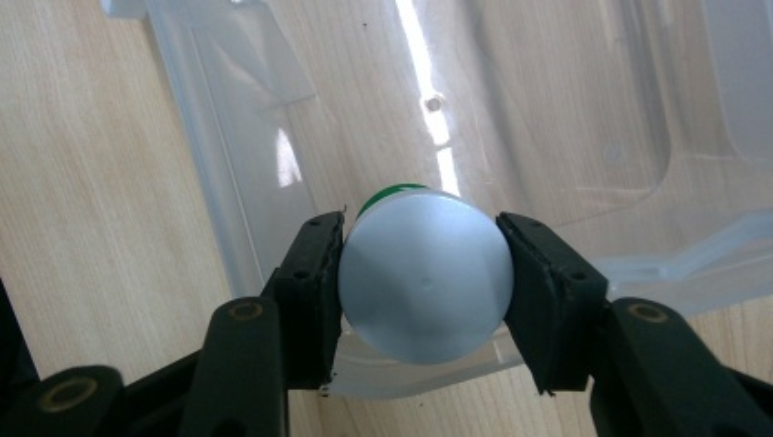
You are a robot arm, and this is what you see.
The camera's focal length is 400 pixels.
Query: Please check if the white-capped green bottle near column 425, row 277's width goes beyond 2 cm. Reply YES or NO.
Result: YES
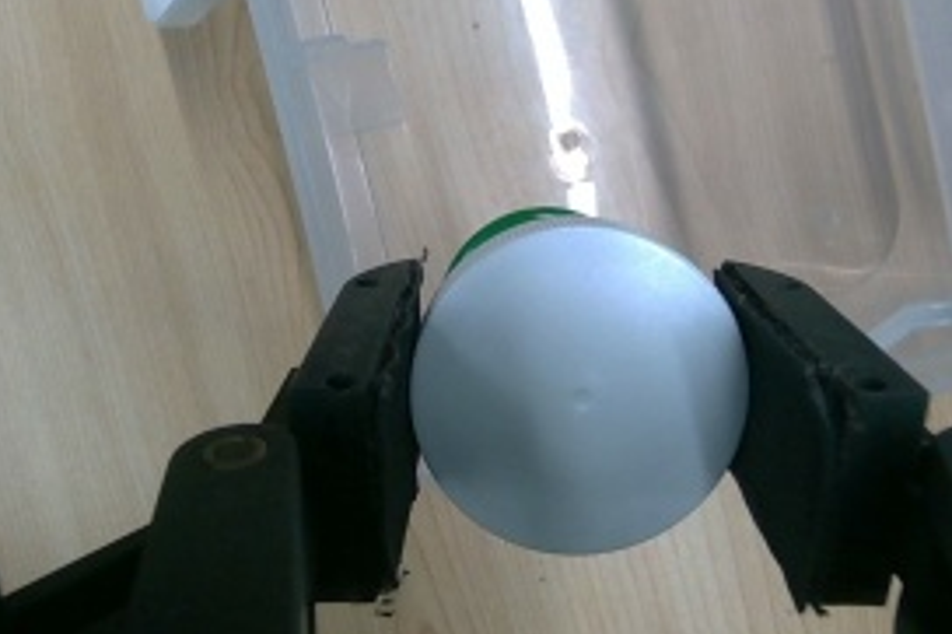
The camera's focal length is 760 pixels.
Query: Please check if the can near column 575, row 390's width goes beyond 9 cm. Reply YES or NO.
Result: NO
